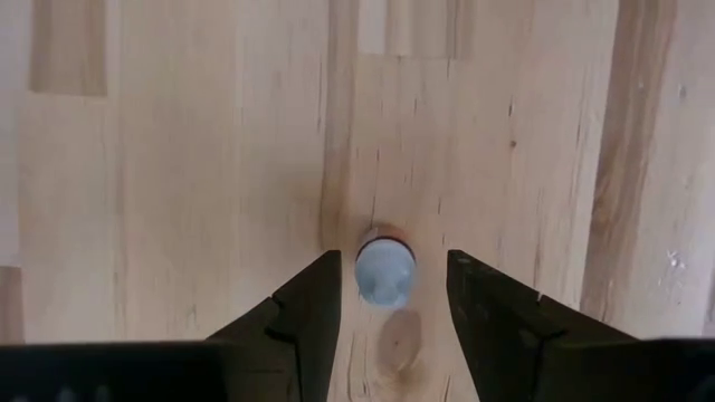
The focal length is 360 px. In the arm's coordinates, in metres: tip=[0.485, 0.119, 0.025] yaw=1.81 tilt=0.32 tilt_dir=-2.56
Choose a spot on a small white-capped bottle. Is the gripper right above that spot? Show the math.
Small white-capped bottle: pixel (385, 264)
Where the gripper would land: (398, 263)
Offset right in the image ≈ -0.002 m
Offset up in the image ≈ 0.003 m
Image right, in the arm's axes = (cos(yaw), sin(yaw)) = (cos(1.81), sin(1.81)) = (-0.237, 0.972)
Image up, in the arm's axes = (-sin(yaw), cos(yaw)) = (-0.972, -0.237)
Move = offset right × image right + offset up × image up = -0.002 × (-0.237, 0.972) + 0.003 × (-0.972, -0.237) = (-0.002, -0.003) m
Target = tip + move = (0.485, 0.119) + (-0.002, -0.003) = (0.483, 0.116) m
Distance to move = √((-0.002)² + (-0.003)²) = 0.004 m
Lined up (within 0.02 m)? 0.004 < 0.02, so yes
